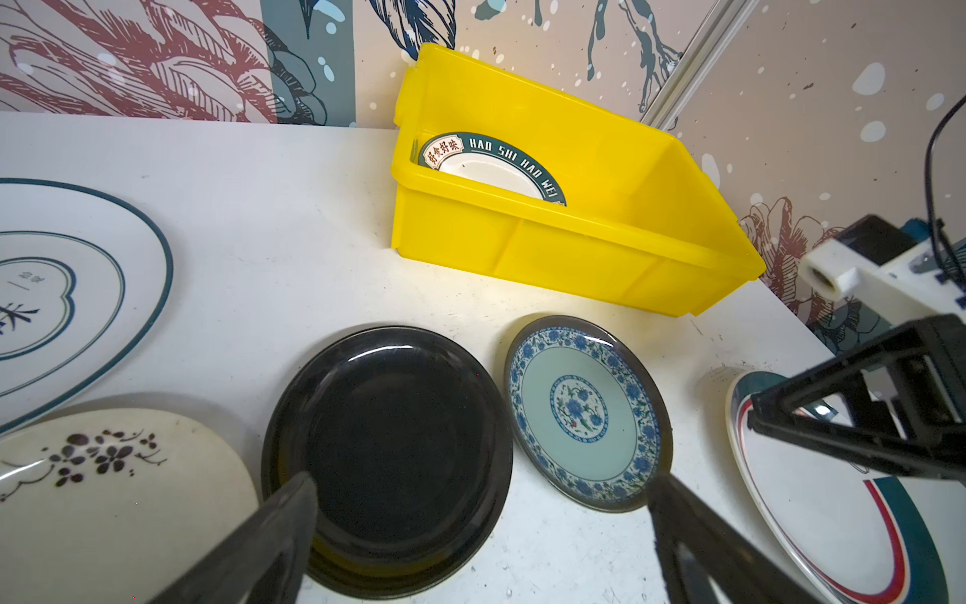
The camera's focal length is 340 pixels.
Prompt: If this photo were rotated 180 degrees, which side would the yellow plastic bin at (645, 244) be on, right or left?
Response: left

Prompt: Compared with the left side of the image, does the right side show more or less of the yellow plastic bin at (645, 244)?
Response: more

